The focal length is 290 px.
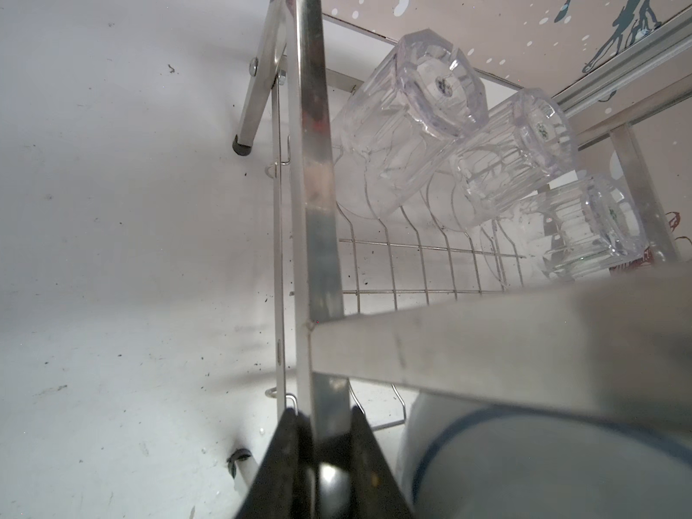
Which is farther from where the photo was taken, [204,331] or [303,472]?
[204,331]

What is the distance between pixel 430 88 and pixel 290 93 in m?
0.093

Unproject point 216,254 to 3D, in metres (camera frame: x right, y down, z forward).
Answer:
(-0.100, -0.004, 0.215)

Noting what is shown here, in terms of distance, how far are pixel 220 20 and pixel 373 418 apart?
14.50 inches

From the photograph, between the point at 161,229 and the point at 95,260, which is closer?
the point at 95,260

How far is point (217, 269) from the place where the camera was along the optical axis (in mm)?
213

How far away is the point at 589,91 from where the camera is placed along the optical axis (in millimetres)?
608

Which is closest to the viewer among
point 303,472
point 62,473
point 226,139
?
point 303,472

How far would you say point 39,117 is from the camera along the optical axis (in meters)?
0.174

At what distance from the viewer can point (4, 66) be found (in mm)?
170

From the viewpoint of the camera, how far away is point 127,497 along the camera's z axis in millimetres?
160

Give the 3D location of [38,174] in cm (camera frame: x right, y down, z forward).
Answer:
(-19.8, -5.1, 16.8)

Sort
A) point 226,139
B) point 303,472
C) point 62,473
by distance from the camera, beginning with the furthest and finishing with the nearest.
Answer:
point 226,139, point 62,473, point 303,472

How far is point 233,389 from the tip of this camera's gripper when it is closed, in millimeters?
133

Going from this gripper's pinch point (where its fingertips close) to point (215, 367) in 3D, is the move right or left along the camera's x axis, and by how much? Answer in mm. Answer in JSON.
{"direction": "left", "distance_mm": 83}

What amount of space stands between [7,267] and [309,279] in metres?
0.197

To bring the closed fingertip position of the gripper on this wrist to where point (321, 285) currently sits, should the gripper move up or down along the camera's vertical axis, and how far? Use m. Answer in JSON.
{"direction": "up", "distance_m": 0.041}

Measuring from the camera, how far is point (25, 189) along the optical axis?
0.164 m

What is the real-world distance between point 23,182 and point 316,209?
0.677 feet

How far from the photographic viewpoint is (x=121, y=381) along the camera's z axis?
0.555 ft

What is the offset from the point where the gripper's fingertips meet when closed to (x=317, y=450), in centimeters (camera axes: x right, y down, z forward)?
(0.2, -0.2, -1.7)

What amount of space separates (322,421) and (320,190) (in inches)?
2.58

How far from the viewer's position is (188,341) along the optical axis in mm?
193

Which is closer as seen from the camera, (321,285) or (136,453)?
(321,285)

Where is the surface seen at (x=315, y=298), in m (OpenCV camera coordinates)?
(-0.010, 0.011, 0.088)

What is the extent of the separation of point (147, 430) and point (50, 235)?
129 mm

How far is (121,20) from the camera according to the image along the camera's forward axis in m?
0.216
